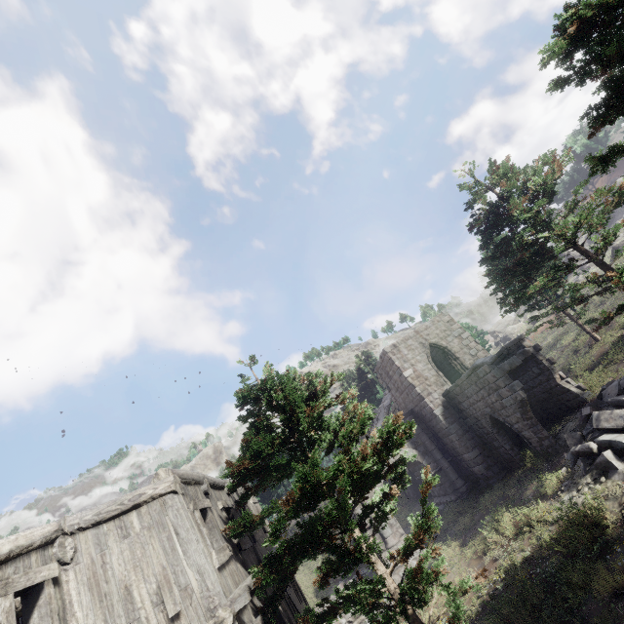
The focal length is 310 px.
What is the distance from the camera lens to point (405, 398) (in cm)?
2255

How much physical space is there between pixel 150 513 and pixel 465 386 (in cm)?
1617

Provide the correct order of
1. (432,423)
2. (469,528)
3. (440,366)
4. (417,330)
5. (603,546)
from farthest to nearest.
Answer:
(440,366), (417,330), (432,423), (469,528), (603,546)

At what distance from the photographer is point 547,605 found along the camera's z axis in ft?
27.1

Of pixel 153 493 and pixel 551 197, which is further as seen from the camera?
pixel 551 197

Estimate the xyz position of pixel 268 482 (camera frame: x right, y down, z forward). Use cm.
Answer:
(-131, 515, 944)

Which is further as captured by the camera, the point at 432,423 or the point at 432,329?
the point at 432,329

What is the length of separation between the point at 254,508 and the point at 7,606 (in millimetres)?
9273

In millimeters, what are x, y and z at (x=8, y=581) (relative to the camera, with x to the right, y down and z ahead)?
(-4757, 4222, 4887)

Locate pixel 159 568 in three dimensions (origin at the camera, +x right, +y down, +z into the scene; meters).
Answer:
(-2.95, 4.96, 6.03)

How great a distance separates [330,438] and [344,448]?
0.46m

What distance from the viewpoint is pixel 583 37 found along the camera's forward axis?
640cm

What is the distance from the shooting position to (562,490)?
11820 mm

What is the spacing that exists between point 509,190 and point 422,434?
15662 mm

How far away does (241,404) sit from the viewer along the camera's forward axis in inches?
376

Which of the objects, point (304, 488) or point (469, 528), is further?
point (469, 528)

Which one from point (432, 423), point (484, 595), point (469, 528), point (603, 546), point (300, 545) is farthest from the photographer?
point (432, 423)

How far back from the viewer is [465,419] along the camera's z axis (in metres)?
19.0

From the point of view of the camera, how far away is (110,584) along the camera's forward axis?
598cm

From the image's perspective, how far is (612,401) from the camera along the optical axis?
36.6 feet

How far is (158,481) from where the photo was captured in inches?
277

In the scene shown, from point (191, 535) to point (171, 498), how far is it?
0.87 meters

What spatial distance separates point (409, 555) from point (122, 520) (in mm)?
6763
